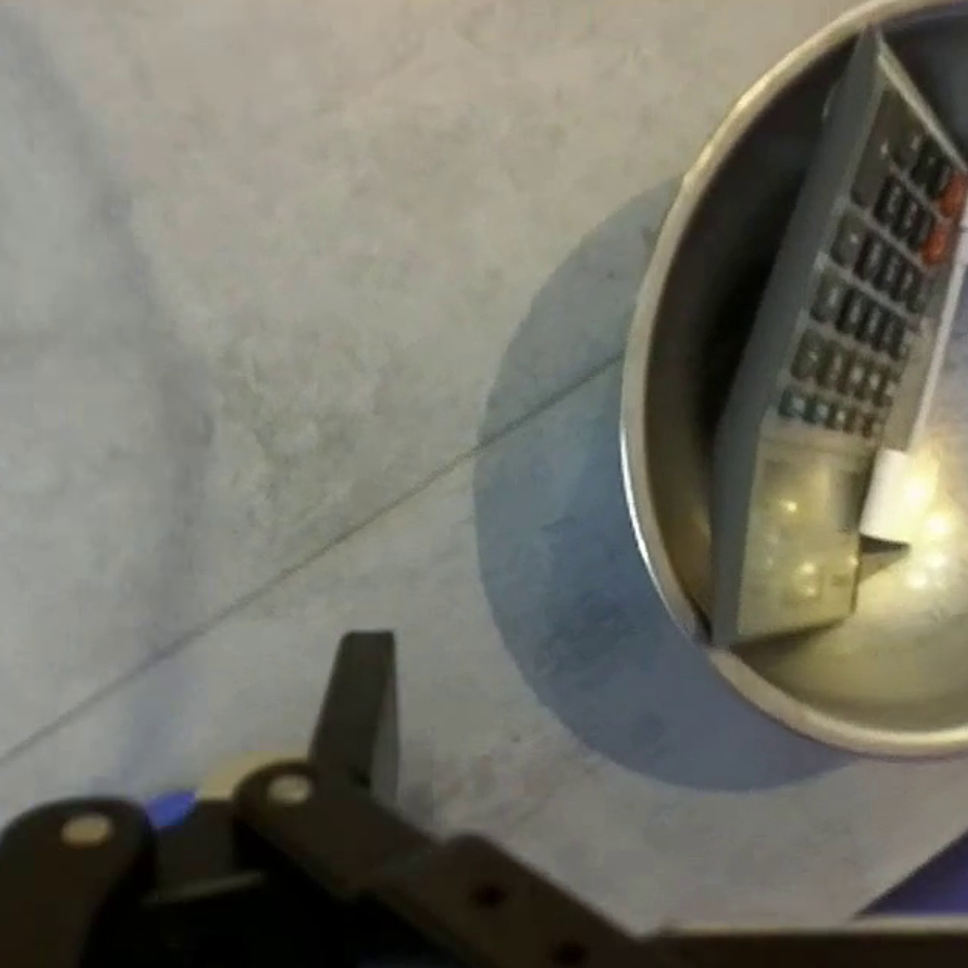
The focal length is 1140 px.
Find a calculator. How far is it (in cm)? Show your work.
Position in the image: (843, 348)
Edges: (743, 641), (927, 104)
Apparent size = √((927 - 743)² + (641 - 104)²) = 568 px
Physical size ≈ 14.5 cm
Distance from the camera = focal length · physical size / apparent size = 1140 · 14.5 / 568 = 29.1 cm
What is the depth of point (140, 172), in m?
0.297
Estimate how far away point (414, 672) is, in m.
0.351
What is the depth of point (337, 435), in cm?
32.7
